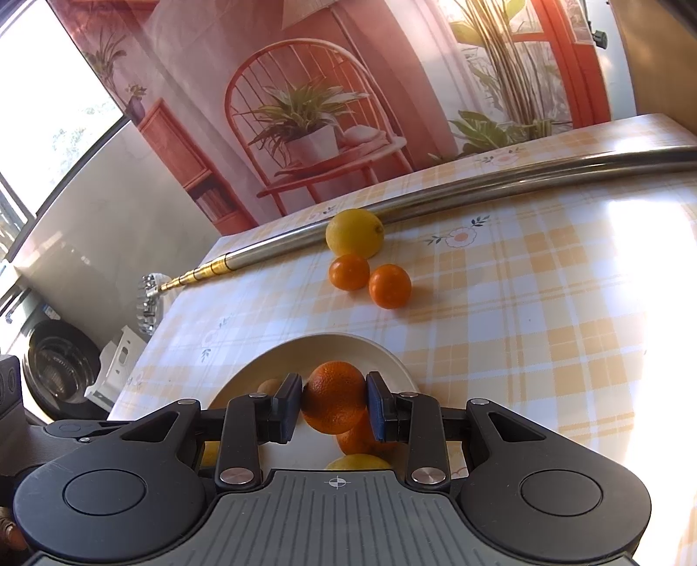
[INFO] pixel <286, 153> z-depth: 792 mm
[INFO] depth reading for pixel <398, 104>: 609 mm
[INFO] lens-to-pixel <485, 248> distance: 263 mm
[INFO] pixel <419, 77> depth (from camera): 541 mm
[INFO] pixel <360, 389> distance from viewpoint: 129 mm
